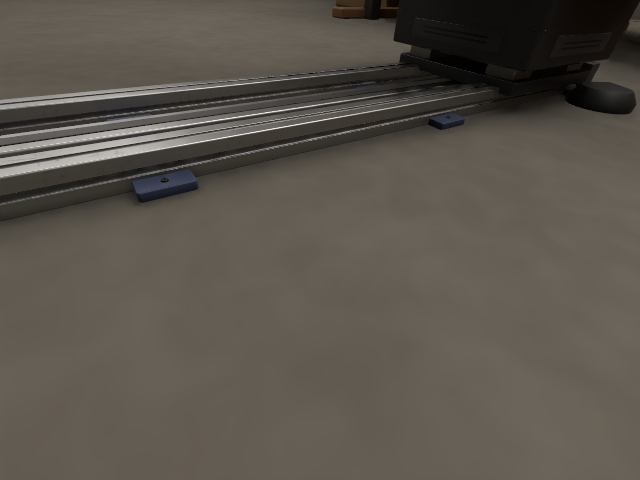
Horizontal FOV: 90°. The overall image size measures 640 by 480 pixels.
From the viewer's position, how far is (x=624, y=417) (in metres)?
0.181

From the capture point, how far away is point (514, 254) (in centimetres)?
28.6

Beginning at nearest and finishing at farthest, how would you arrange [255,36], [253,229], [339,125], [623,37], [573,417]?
[573,417]
[253,229]
[339,125]
[255,36]
[623,37]

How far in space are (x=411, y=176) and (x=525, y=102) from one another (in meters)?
0.468

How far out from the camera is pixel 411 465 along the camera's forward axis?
158mm

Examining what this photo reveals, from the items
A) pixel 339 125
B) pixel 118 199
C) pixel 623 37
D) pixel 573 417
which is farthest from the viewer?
pixel 623 37

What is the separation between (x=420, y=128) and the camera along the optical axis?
521 mm

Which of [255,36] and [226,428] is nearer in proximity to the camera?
[226,428]

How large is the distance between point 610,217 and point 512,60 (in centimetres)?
34.7

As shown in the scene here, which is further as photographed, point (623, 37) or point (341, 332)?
point (623, 37)

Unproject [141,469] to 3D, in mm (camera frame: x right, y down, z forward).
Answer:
(-84, 108, 151)

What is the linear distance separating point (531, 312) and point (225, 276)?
0.756 ft

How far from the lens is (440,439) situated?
16.7cm

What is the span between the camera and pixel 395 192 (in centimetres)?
36.0

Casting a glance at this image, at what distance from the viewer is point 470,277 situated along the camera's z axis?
261 mm

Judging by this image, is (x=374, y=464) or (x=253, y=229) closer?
(x=374, y=464)

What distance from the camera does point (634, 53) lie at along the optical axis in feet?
4.303

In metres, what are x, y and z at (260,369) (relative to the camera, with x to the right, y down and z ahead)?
(-0.036, 0.077, 0.192)

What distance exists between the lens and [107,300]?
0.226 meters

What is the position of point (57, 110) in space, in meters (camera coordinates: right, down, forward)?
(-0.343, -0.169, 0.419)

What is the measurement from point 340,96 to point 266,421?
506 millimetres

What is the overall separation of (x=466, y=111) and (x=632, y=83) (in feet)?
2.221

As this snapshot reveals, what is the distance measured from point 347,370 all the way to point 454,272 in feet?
0.422
